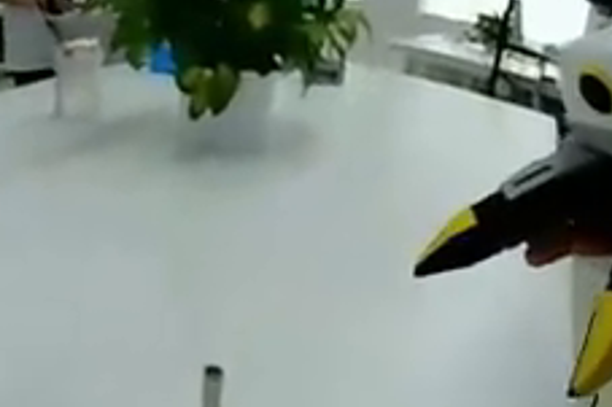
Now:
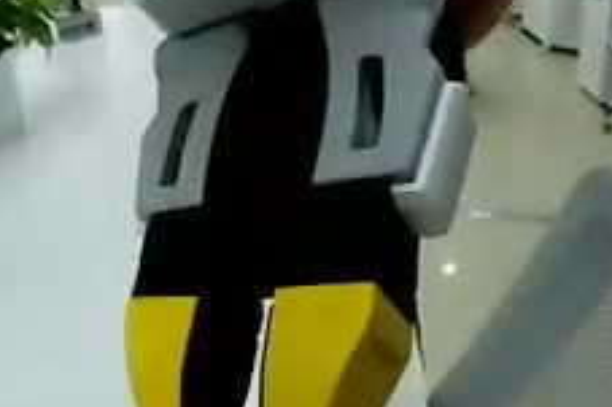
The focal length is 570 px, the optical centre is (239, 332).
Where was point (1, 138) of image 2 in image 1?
[235, 147]
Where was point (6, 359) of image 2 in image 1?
[225, 336]
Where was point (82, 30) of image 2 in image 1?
[327, 77]
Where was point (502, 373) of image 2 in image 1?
out of view
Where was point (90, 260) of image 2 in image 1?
[315, 282]
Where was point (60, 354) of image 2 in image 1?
[276, 349]
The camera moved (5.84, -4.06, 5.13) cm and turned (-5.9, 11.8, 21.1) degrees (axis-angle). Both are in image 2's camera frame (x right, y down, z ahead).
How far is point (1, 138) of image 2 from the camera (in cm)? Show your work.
Same point in image 1: (235, 147)
Lens distortion: too large to triangulate
Depth ≈ 71.6 cm
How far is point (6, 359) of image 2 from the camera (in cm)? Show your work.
Same point in image 1: (225, 336)
Lens distortion: too large to triangulate
Depth ≈ 37.8 cm
